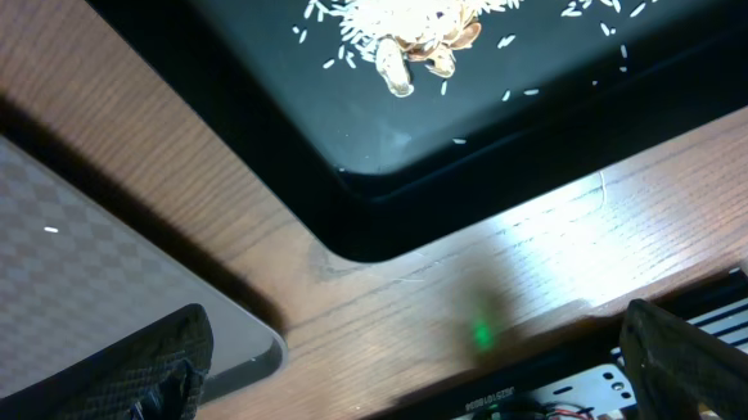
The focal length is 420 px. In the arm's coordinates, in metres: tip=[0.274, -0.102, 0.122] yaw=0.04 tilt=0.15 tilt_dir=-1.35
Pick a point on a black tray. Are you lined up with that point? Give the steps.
Black tray: pixel (350, 149)
Where the gripper would land: (401, 110)
Offset right in the image ≈ -0.027 m
Offset up in the image ≈ -0.023 m
Image right, in the arm's axes = (cos(yaw), sin(yaw)) = (cos(0.04), sin(0.04)) = (0.999, 0.040)
Image up, in the arm's axes = (-sin(yaw), cos(yaw)) = (-0.040, 0.999)
Move = offset right · image right + offset up · image up = -0.027 · (0.999, 0.040) + (-0.023) · (-0.040, 0.999) = (-0.026, -0.024) m
Target = tip + move = (0.274, -0.102) + (-0.026, -0.024) = (0.248, -0.126) m
Length of the move = √((-0.026)² + (-0.024)²) = 0.035 m
Lined up (within 0.02 m)? 0.035 ≥ 0.02, so no
